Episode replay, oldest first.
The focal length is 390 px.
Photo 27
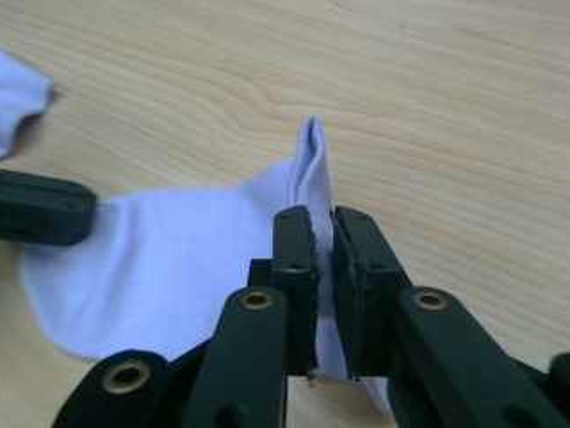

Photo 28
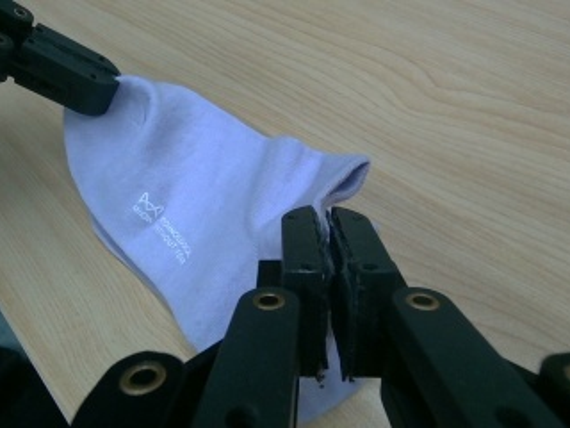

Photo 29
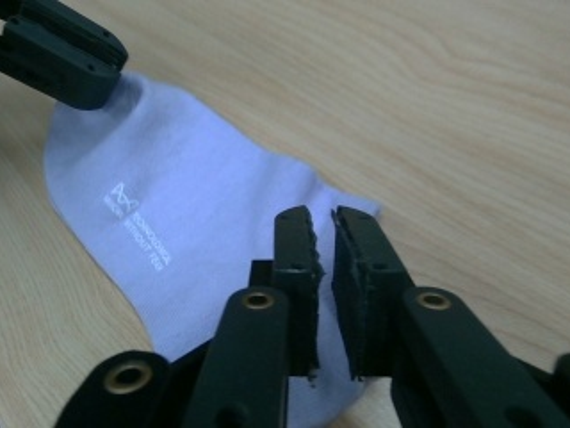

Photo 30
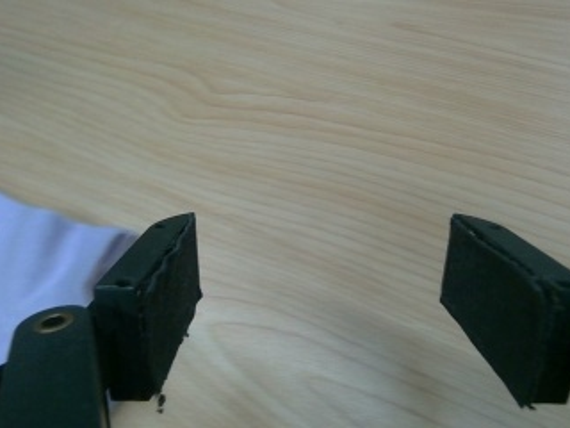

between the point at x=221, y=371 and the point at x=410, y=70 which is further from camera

point at x=410, y=70

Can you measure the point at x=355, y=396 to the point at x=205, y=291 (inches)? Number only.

2.6

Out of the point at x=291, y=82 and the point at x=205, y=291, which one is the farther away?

point at x=291, y=82

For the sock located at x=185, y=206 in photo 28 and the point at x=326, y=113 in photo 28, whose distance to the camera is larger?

point at x=326, y=113 in photo 28

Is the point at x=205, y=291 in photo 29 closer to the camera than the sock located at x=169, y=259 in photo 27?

Yep

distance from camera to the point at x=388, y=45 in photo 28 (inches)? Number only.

10.0

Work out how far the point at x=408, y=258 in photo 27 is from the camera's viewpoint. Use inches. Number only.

6.1

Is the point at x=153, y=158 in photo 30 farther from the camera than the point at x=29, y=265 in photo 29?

Yep

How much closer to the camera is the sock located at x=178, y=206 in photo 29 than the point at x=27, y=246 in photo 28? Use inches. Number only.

1.6

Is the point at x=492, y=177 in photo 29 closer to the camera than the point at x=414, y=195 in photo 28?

Yep

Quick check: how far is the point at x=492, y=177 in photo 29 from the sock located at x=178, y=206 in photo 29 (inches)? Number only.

5.2

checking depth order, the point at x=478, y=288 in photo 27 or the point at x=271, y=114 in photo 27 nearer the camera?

point at x=478, y=288 in photo 27

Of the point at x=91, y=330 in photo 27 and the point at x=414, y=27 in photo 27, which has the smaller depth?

point at x=91, y=330 in photo 27

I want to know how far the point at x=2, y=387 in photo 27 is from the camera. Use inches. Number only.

5.8

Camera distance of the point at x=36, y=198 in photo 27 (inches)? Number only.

6.5

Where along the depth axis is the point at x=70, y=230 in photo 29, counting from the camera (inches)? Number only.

6.6

